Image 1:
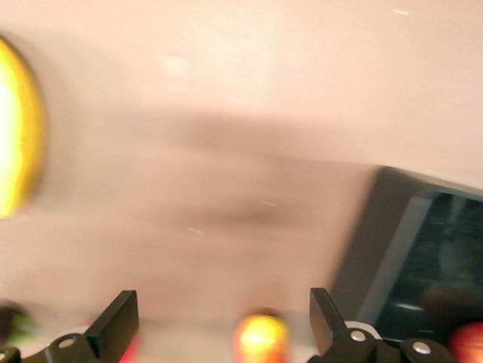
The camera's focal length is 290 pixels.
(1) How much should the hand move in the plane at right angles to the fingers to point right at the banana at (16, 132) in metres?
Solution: left: 0.205 m, up: 0.101 m
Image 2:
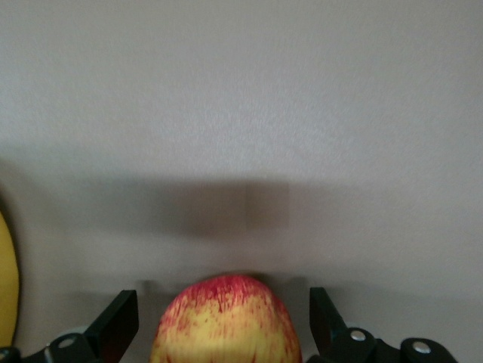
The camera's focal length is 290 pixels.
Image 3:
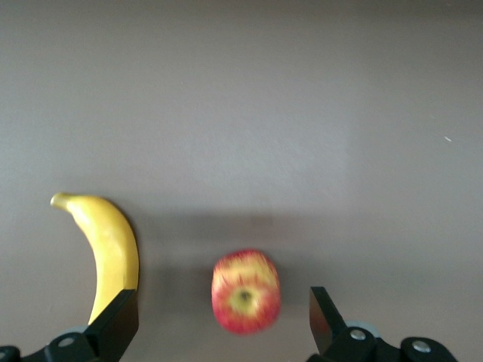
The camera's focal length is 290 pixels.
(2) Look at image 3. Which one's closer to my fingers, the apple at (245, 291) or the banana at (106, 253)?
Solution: the apple
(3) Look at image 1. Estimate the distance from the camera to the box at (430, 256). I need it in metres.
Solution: approximately 0.348 m
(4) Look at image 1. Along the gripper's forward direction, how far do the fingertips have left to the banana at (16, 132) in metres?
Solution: approximately 0.118 m
